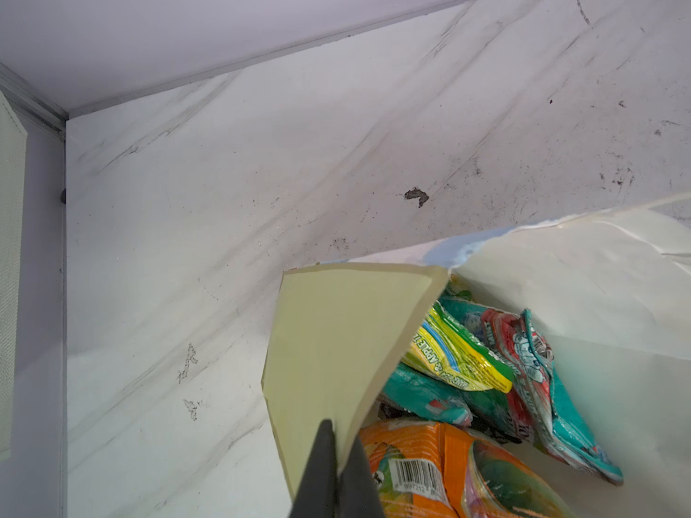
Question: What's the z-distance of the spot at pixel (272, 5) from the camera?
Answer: 465 mm

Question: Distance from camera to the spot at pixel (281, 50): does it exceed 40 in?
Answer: No

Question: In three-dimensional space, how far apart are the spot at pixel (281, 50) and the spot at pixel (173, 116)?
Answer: 203 mm

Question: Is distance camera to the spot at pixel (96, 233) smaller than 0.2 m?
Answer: No

